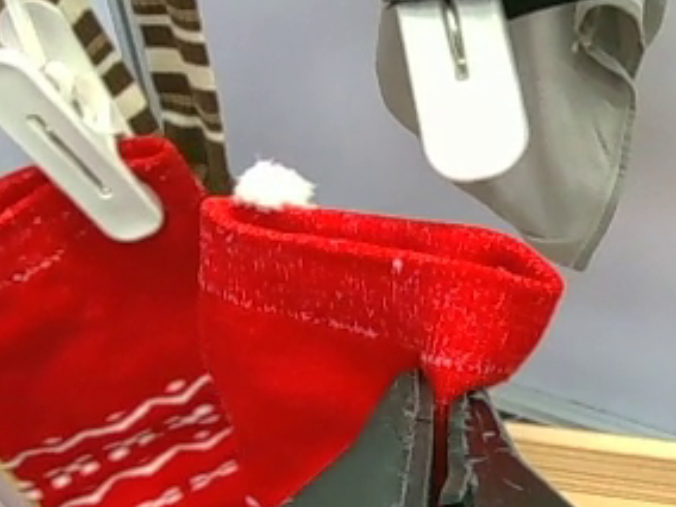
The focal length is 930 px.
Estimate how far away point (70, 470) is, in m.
0.245
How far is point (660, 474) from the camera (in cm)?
62.6
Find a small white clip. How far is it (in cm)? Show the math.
Pixel: (34, 84)
Endpoints: (25, 149), (98, 78)
Apparent size = √((98 − 25)² + (149 − 78)²) = 102 px
Actual size ≈ 2.2 cm
Distance = focal length × actual size ÷ apparent size = 930 × 2.2 ÷ 102 = 20.1 cm
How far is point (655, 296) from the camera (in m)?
0.697
